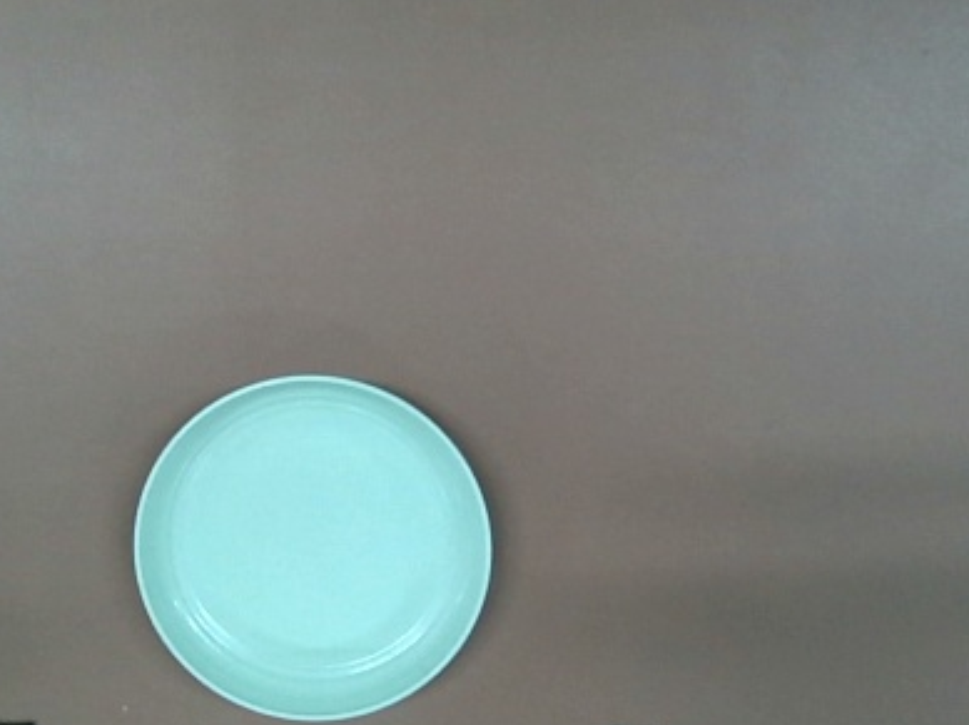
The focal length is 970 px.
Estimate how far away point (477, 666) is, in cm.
56.8
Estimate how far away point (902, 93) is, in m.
0.52
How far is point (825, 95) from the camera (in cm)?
52.0
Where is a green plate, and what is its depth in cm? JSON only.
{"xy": [312, 549], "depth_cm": 55.5}
